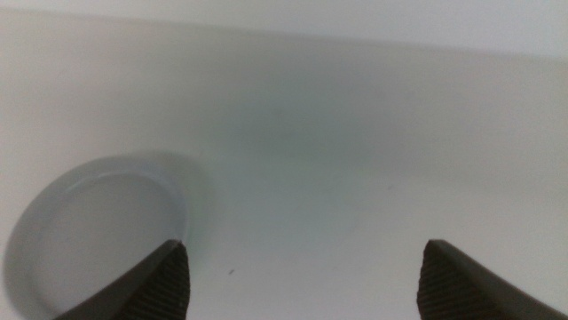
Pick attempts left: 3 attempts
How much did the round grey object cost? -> Can't tell from the photo
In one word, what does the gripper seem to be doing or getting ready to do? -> Grasping
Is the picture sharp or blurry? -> Blurry and hazy
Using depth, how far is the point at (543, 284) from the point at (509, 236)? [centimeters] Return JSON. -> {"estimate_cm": 5.1}
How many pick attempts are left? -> 3 attempts
